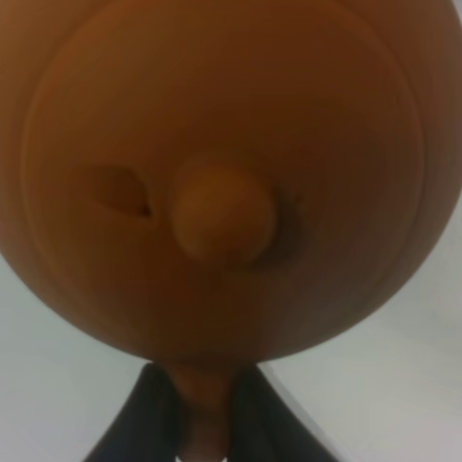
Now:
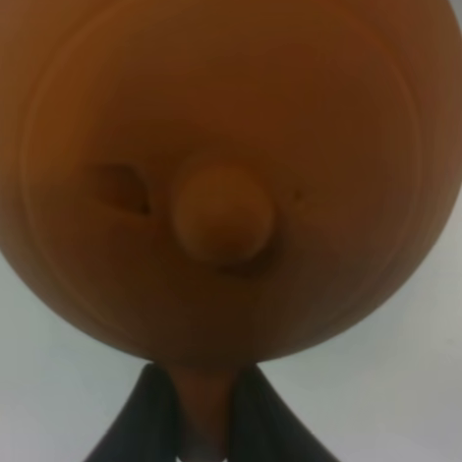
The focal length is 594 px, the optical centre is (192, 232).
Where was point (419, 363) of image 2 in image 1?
[393, 341]
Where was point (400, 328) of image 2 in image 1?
[372, 322]
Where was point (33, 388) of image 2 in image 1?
hidden
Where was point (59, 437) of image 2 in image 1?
hidden
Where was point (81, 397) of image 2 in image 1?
hidden
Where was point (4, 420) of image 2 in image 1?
hidden
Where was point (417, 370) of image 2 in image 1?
[393, 345]
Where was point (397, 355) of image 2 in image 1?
[377, 339]
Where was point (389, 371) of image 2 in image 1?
[377, 349]
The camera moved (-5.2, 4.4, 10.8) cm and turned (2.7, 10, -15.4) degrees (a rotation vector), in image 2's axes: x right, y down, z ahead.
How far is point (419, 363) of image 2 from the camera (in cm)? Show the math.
Match in image 1: (393, 341)
Lens distortion: small
Corrected for the turn = (393, 341) rotated by (-2.7, -10, 15.4) degrees = (247, 400)
Parallax in x = 247 - 419 = -172 px
Pixels from centre = 247 - 192 = 55 px
Depth = (focal length · move right - pixels from centre · move ahead) / parallax = (594 · (-5.2) - 55 · 10.8) / (-172) = (-3088.8 - 594) / (-172) = -3682.8 / (-172) = 21.4 cm
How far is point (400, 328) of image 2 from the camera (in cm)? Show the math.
Match in image 1: (372, 322)
Lens distortion: small
Corrected for the turn = (372, 322) rotated by (-2.7, -10, 15.4) degrees = (233, 377)
Parallax in x = 233 - 400 = -167 px
Pixels from centre = 233 - 192 = 41 px
Depth = (focal length · move right - pixels from centre · move ahead) / parallax = (594 · (-5.2) - 41 · 10.8) / (-167) = (-3088.8 - 442.8) / (-167) = -3531.6 / (-167) = 21.1 cm
